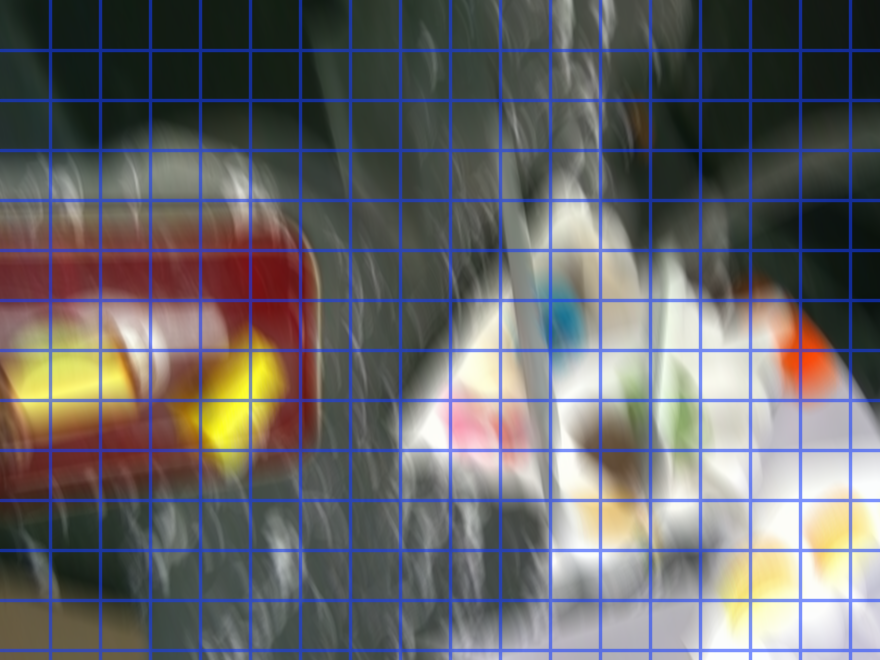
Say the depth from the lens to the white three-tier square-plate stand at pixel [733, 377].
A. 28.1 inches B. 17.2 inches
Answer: B. 17.2 inches
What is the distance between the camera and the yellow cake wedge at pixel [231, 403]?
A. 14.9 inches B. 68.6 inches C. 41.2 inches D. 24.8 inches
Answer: A. 14.9 inches
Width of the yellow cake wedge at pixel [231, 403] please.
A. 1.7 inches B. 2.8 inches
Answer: A. 1.7 inches
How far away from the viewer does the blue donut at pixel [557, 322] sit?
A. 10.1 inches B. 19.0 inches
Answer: B. 19.0 inches
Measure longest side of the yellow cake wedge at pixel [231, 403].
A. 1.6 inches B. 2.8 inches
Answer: B. 2.8 inches
